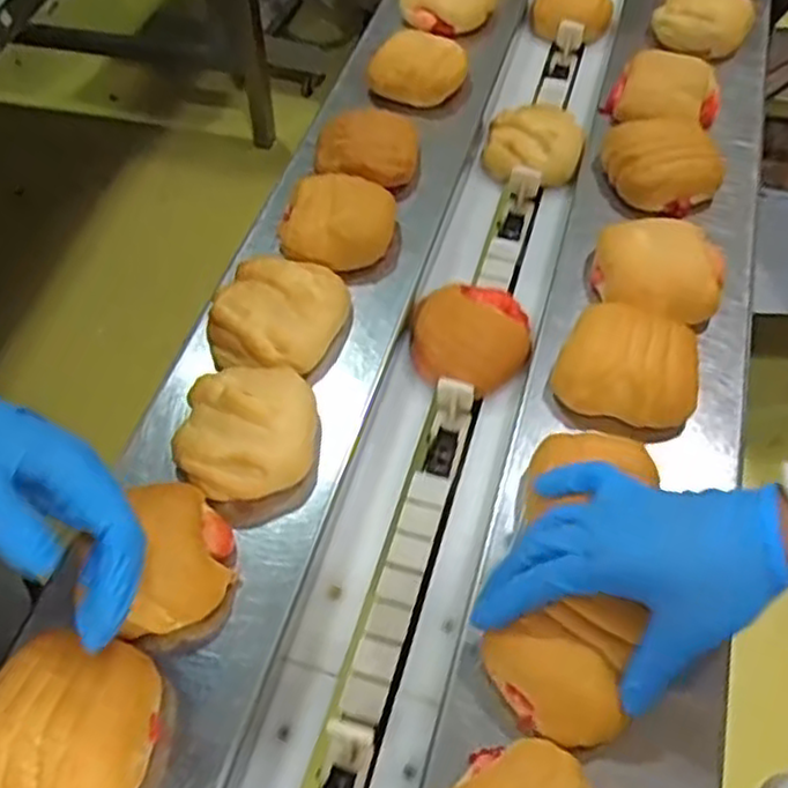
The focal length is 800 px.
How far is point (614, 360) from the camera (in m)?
0.543
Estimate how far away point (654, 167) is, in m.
0.675
